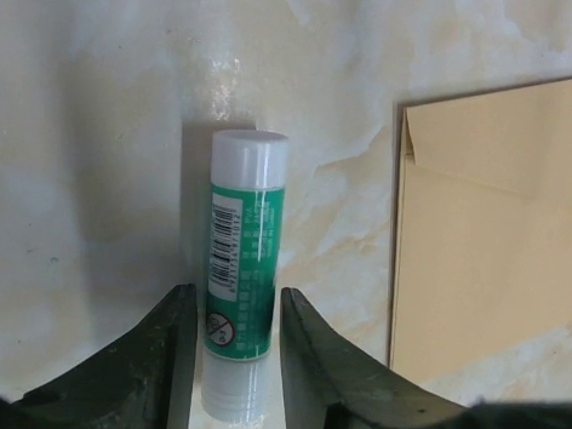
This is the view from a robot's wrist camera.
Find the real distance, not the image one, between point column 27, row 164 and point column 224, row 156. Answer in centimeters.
4.7
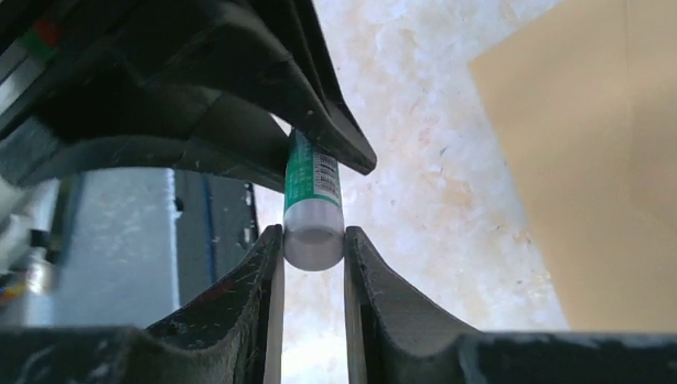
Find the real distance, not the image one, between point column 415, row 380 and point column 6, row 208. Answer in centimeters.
103.3
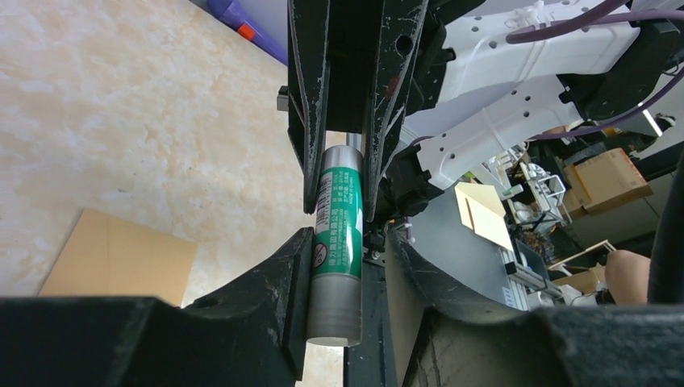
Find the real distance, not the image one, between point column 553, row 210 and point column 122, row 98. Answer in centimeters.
324.3
